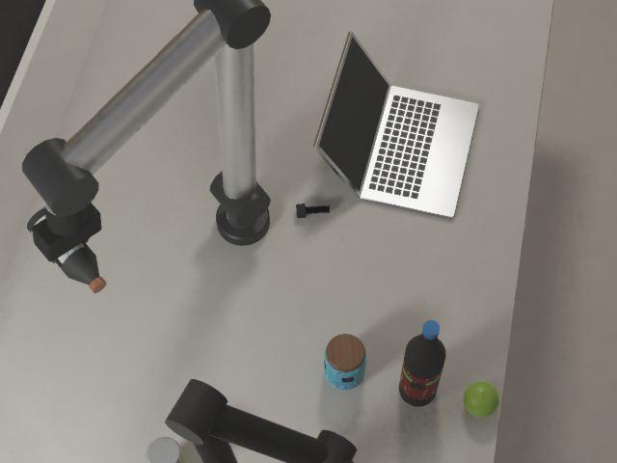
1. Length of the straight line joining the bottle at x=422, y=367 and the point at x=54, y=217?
0.72 meters
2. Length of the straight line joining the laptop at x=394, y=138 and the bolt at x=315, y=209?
0.26 meters
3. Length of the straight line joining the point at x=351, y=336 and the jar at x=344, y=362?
0.06 meters
